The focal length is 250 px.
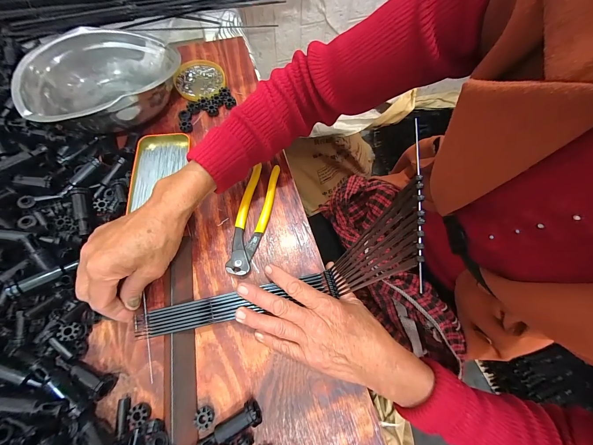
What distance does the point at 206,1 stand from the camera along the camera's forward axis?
518 millimetres

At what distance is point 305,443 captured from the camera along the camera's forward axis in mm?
263

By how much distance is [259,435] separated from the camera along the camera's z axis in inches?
10.30

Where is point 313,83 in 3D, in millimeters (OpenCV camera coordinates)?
(18, -149, 269)

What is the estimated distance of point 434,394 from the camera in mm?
238

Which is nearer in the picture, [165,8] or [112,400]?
[112,400]

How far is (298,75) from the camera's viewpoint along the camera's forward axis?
27.8 centimetres

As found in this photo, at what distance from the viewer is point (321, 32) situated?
772mm

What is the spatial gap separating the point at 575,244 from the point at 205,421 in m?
0.357

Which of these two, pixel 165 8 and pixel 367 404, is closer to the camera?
pixel 367 404

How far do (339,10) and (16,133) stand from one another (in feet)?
2.622

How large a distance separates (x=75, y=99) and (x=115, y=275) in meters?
0.328

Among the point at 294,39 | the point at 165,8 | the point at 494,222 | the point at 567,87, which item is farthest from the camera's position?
the point at 294,39

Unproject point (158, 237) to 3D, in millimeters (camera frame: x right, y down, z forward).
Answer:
(-137, 15, 249)

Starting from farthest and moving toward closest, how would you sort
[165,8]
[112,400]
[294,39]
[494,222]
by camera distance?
[294,39], [165,8], [112,400], [494,222]

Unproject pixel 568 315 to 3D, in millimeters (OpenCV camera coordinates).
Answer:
(192, 66, 178)

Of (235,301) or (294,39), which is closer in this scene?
(235,301)

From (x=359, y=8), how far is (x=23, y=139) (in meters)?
0.848

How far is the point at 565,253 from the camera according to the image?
7.47 inches

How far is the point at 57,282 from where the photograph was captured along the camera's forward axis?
0.947 ft

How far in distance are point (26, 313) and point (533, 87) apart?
47.5 centimetres

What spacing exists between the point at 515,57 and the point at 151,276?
34.9 centimetres

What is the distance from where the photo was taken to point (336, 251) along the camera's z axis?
0.769 meters
